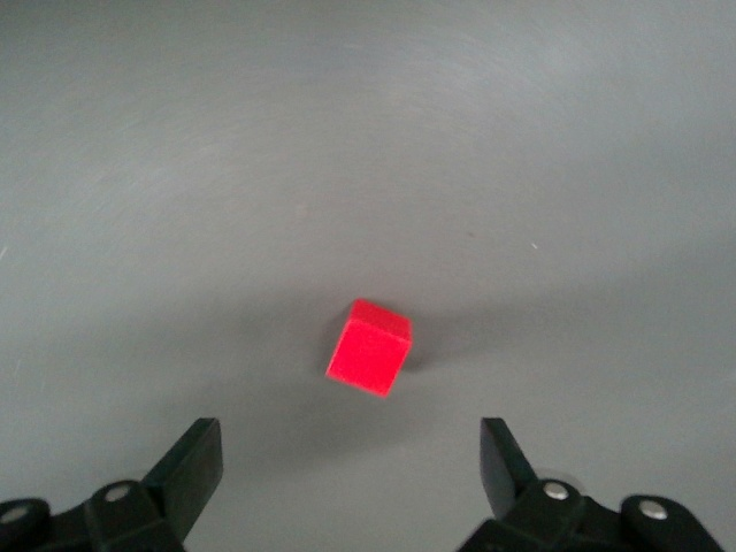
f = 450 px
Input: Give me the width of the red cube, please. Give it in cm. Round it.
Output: 3 cm
